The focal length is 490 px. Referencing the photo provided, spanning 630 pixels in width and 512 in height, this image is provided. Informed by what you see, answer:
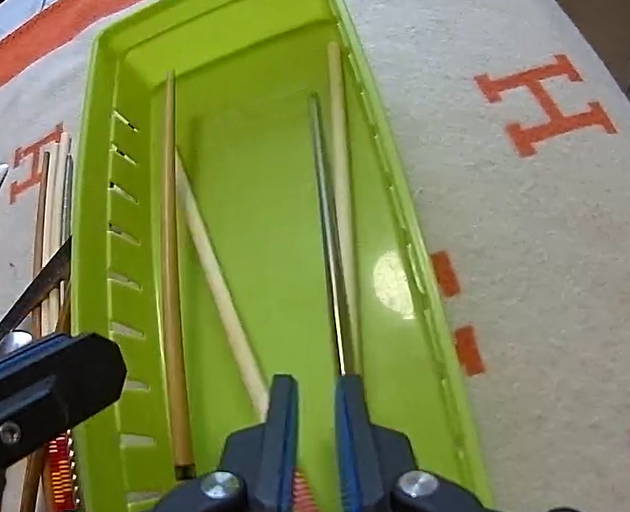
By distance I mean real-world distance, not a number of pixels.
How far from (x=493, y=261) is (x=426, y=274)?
0.179 feet

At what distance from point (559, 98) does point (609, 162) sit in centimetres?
3.5

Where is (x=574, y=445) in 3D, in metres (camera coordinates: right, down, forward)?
(0.085, 0.061, 0.134)

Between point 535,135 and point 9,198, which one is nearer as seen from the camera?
point 535,135

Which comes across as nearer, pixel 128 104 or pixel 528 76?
pixel 528 76

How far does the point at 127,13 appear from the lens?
0.290 meters

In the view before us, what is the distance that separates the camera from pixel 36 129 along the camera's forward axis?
0.275m

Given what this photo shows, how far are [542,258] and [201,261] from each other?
0.131m

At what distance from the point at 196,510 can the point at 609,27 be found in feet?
2.755

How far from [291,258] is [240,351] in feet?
0.132

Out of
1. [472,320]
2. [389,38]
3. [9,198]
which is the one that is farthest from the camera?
[9,198]

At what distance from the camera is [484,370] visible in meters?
0.153

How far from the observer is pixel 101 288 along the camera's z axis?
0.549ft

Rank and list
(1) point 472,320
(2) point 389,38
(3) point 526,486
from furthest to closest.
(2) point 389,38 > (1) point 472,320 > (3) point 526,486

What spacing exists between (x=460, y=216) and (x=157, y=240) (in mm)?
127

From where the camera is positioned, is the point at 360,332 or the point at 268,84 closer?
the point at 360,332

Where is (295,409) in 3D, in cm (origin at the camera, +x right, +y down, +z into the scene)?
(-0.4, 3.5, 10.8)

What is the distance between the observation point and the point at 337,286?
0.172 m

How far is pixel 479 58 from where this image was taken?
19.5 cm

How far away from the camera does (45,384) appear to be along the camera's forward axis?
9.1cm

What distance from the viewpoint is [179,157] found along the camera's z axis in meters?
0.220

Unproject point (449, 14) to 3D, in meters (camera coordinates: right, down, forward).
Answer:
(0.065, -0.116, 0.209)

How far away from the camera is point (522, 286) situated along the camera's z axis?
0.158m
